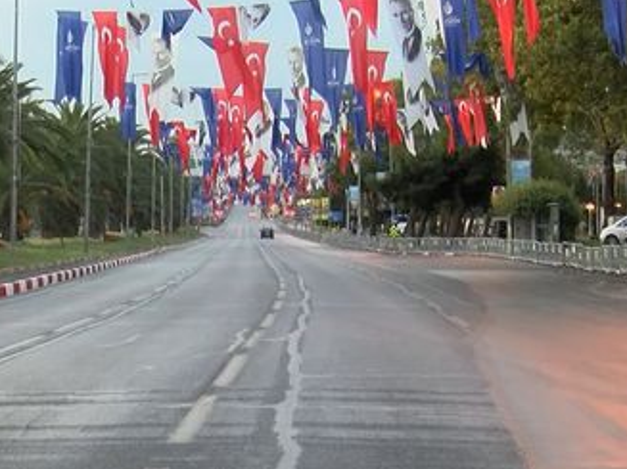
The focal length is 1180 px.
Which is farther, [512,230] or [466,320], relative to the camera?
[512,230]

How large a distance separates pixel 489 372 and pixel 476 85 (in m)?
37.1

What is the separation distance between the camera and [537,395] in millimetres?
11473

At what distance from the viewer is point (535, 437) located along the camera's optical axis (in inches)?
359

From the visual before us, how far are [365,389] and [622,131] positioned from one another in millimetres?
38202

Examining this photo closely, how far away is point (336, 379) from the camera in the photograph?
40.5ft

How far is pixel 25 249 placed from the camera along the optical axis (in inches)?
2313

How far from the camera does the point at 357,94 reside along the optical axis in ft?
172

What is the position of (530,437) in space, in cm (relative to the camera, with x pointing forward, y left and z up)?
(912, -164, -154)

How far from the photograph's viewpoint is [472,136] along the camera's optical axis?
50.9 meters

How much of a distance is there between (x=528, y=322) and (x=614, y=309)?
5041 millimetres

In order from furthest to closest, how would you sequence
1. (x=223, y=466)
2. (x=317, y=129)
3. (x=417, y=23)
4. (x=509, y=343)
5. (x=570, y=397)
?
(x=317, y=129) → (x=417, y=23) → (x=509, y=343) → (x=570, y=397) → (x=223, y=466)

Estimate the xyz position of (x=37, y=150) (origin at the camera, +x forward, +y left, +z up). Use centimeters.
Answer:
(5377, 1271, 389)

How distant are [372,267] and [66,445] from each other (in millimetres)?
43151

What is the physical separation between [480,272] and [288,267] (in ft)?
29.5

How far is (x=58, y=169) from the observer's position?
64141 millimetres

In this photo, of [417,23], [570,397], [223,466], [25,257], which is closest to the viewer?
[223,466]

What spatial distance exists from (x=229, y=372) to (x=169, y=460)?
5153mm

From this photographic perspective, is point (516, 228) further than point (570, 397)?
Yes

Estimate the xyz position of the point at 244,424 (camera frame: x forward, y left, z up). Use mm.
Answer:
(9484, 555, -1523)

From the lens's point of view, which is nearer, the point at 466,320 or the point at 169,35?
the point at 466,320

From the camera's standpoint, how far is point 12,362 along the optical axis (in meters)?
14.0

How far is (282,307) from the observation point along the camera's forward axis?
80.6 feet
